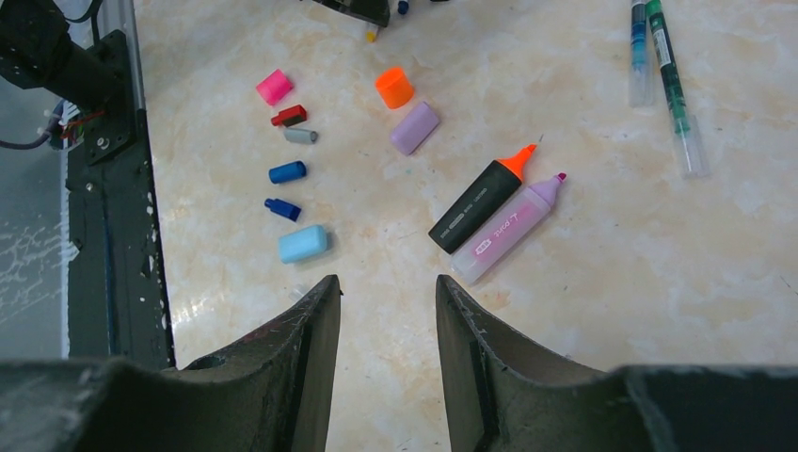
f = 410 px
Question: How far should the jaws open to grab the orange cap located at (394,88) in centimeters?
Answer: 2.5 cm

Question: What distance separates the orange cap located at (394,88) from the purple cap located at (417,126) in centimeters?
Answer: 3.9 cm

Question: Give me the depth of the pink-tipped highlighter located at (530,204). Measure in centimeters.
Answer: 27.8 cm

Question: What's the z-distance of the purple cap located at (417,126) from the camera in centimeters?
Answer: 32.5 cm

